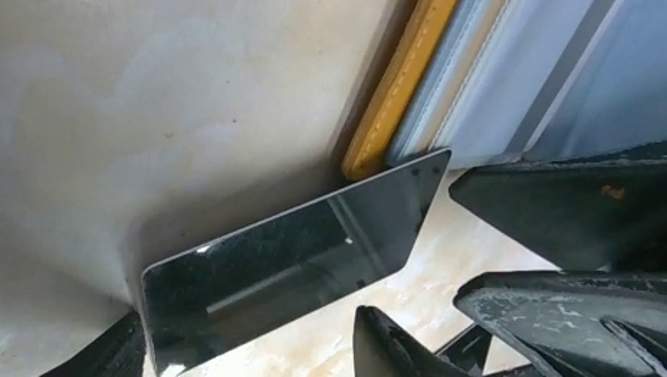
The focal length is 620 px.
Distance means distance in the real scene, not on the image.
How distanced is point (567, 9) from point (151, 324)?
0.418 ft

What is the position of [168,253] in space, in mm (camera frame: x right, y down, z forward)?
(-37, 15, 137)

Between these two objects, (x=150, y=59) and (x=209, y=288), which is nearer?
(x=150, y=59)

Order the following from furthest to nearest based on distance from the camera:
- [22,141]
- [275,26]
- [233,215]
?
[233,215] > [275,26] > [22,141]

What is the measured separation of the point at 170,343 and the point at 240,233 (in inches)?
1.45

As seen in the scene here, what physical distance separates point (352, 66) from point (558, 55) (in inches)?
2.55

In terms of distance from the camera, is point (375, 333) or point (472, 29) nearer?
point (375, 333)

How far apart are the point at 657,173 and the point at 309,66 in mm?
110

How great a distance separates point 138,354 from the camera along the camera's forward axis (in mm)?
125

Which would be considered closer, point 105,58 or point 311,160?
point 105,58

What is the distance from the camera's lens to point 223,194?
13.8 cm

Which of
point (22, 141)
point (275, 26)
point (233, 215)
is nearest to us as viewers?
point (22, 141)

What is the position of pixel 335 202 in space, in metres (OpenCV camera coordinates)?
(0.000, 0.004, 0.152)

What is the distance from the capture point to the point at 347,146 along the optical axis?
0.16 m

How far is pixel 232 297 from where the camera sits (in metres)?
0.15

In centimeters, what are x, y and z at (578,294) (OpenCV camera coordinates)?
(5.9, 2.6, 15.8)

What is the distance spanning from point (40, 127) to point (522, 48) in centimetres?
11.5

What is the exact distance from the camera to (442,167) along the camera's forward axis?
0.17 meters

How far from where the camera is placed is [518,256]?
28.2cm

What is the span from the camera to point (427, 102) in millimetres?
151

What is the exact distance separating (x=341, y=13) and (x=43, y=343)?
94mm

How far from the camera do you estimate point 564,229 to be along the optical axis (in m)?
0.20

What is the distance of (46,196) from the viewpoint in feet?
0.35
